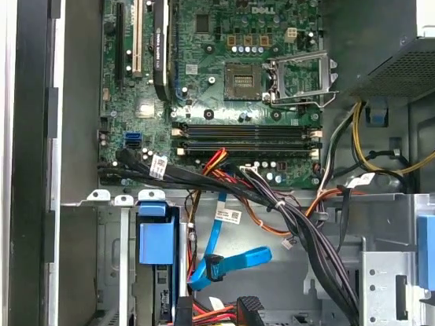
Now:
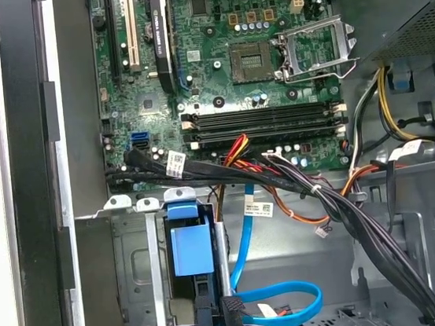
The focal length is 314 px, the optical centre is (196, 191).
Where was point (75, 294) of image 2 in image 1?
[53, 268]
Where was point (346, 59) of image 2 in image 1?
[327, 91]
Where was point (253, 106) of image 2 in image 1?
[239, 122]
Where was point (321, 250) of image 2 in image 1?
[284, 260]
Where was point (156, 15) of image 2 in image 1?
[159, 32]
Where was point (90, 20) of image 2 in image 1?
[101, 24]
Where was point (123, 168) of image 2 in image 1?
[114, 163]
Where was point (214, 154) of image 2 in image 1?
[198, 161]
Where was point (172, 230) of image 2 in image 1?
[141, 225]
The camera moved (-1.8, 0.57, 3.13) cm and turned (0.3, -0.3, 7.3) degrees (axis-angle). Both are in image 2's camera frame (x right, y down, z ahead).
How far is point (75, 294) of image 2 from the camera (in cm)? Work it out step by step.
In image 1: (53, 268)
Lens distortion: small
With the camera's turn undone = (53, 268) rotated by (-0.3, 0.3, -7.3) degrees = (66, 287)
Parallax in x = 66 - 75 = -9 px, too small to triangulate
Estimated depth ~ 15.9 cm
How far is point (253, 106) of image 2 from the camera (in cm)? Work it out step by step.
In image 1: (239, 122)
Lens distortion: small
With the camera's turn undone = (239, 122) rotated by (-0.3, 0.3, -7.3) degrees = (232, 119)
Parallax in x = 232 - 253 = -21 px
Pixels from centre = 232 - 196 = 36 px
Depth = (focal length * move right - pixels from centre * move ahead) / parallax = (314 * (-1.8) - 36 * 3.13) / (-21) = (-565.2 - 112.68) / (-21) = -677.88 / (-21) = 32.3 cm
